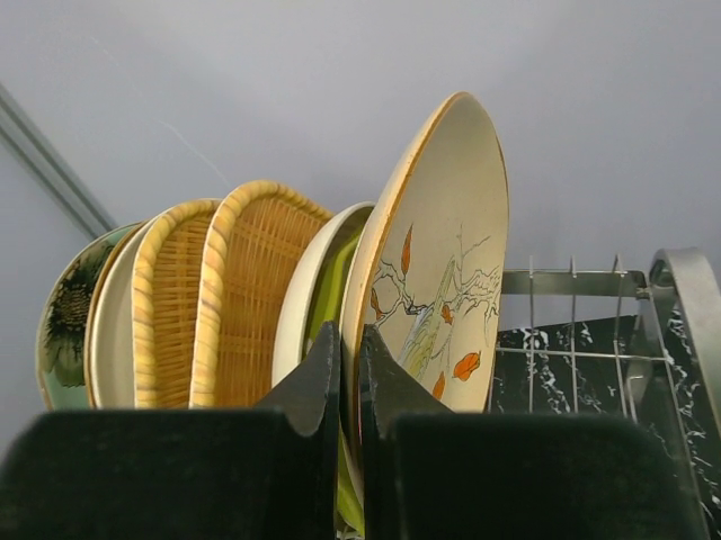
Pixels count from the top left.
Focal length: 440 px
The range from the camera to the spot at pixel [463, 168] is 21.4cm.
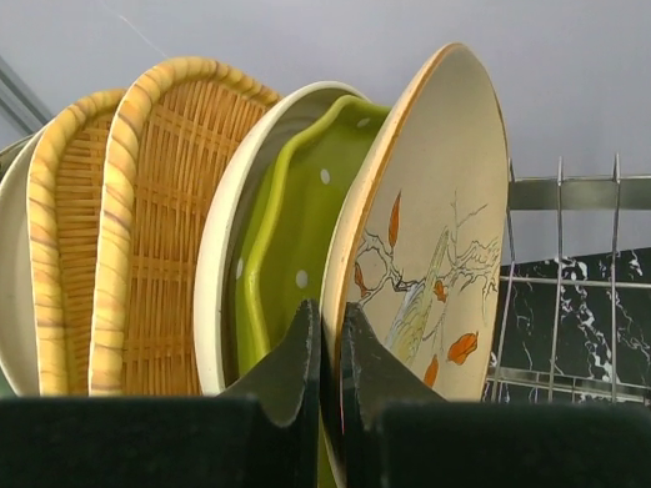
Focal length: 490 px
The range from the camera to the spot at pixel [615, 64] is 45.6cm.
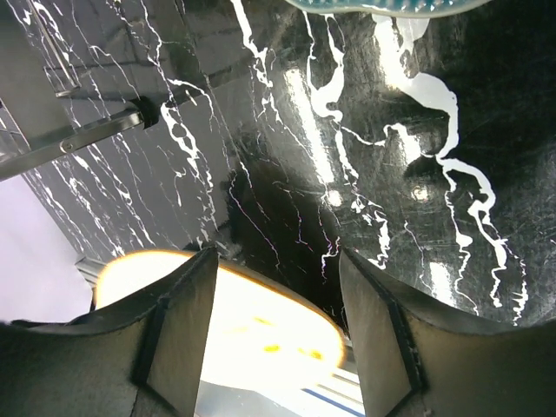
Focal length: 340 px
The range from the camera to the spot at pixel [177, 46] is 20.0cm.
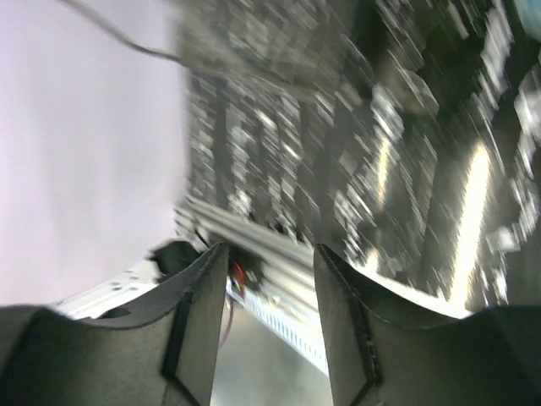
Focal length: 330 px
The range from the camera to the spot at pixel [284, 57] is 47.1cm.
